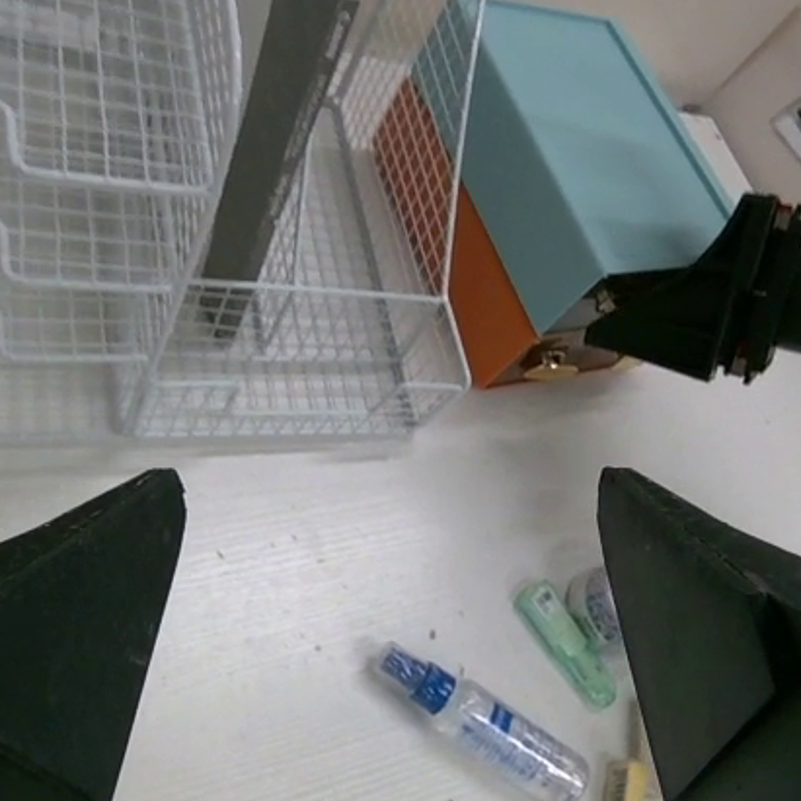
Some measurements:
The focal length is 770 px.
Prompt: If the robot pushed the green tube sideways toward the blue cap near <419, 681>, would it push to the right or left, as seen by the camera?
Response: Left

Prompt: Which side of the photo is the green tube not on, right or left?
Response: Left

